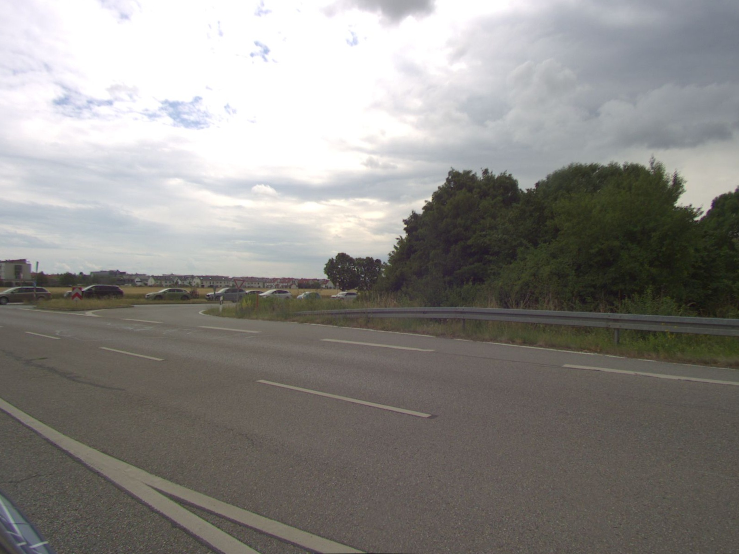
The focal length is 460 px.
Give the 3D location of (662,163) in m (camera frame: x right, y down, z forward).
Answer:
(9.06, -3.41, 14.29)

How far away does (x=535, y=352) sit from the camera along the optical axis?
31.1ft

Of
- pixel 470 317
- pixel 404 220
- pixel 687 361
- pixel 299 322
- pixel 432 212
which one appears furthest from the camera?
pixel 404 220

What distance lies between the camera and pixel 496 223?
25006 millimetres

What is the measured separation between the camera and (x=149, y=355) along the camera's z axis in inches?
382

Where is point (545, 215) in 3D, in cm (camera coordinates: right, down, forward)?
(783, -265, 2056)

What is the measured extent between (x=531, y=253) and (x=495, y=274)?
10.8 feet

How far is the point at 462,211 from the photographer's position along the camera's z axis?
89.5ft

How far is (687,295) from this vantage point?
50.3 feet

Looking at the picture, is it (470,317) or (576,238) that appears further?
(576,238)

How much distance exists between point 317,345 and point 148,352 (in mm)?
3693

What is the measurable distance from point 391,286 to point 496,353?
728 inches

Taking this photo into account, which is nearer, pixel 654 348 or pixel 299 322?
pixel 654 348

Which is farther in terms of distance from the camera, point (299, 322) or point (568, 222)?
point (299, 322)

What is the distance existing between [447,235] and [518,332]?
15.7m

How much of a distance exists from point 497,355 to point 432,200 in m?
23.3

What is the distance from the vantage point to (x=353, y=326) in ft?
50.5

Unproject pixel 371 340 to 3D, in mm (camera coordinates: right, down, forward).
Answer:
(41, 1566, 11581)

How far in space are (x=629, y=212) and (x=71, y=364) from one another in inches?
640

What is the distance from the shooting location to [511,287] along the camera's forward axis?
16.9 meters

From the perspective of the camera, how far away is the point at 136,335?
44.2 ft

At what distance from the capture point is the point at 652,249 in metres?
14.9

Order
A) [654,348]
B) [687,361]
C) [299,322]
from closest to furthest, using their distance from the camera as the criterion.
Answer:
1. [687,361]
2. [654,348]
3. [299,322]
